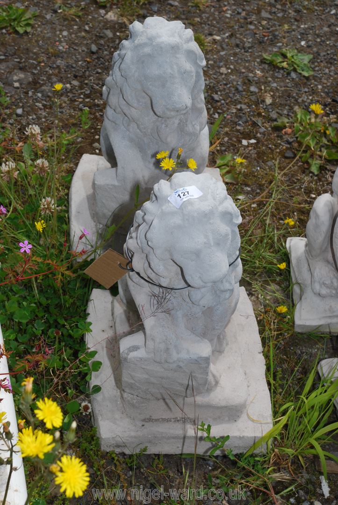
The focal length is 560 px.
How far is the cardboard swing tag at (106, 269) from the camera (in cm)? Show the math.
Edges: (95, 281), (122, 255)
True span ≈ 14.2 cm
Apparent span = sqrt((122 - 95)^2 + (281 - 255)^2) = 37 px
Depth = focal length * true span / apparent span = 560 * 14.2 / 37 = 214.9 cm
